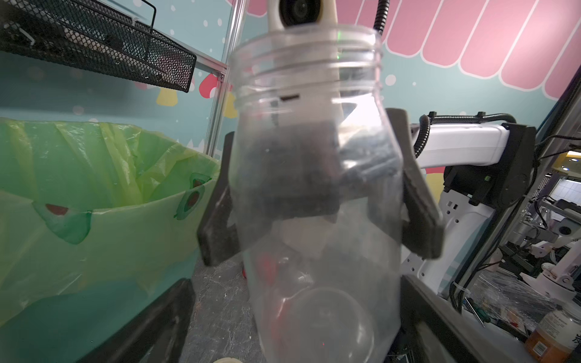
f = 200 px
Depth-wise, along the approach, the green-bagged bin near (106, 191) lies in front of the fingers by 7 inches.
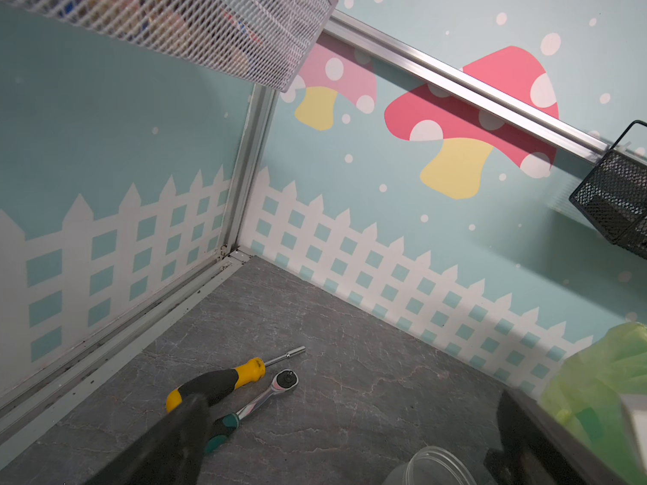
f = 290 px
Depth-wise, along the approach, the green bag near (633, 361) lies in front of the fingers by 5 inches.
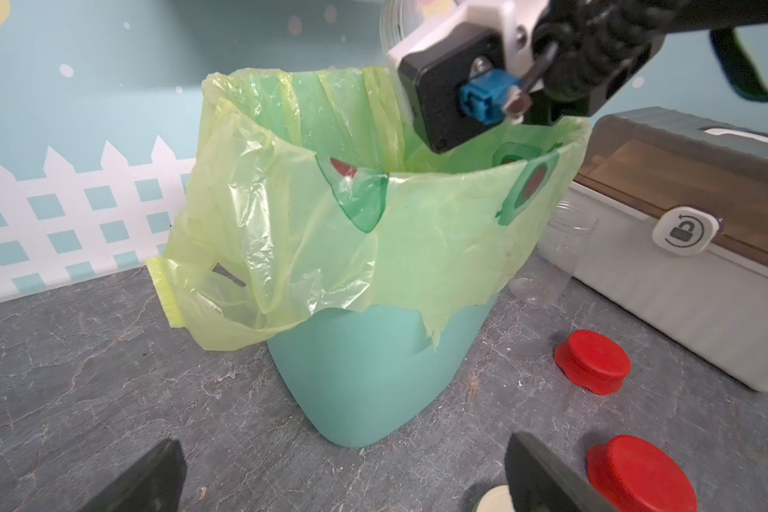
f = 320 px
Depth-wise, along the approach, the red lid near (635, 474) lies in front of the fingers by 4 inches.
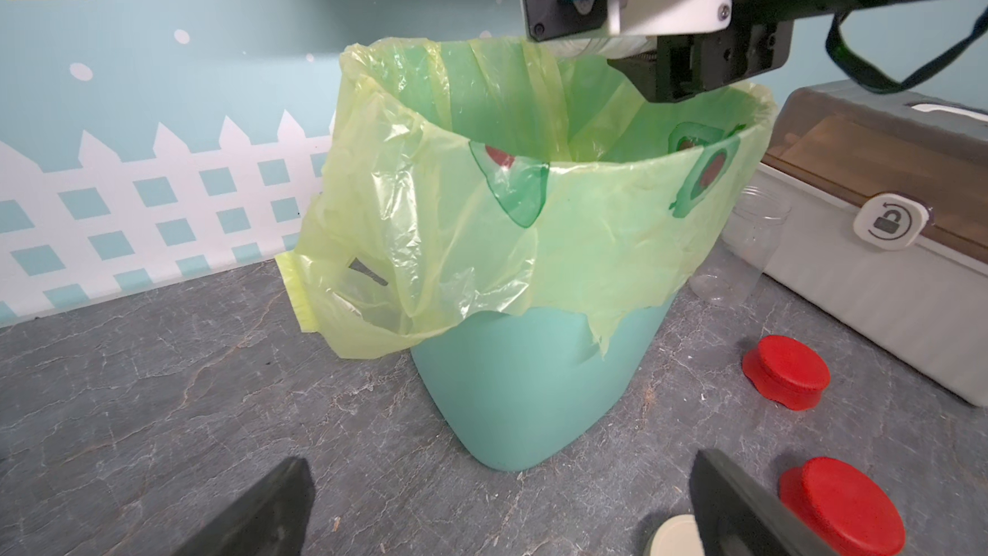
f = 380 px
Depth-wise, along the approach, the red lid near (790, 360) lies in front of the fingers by 9 inches.
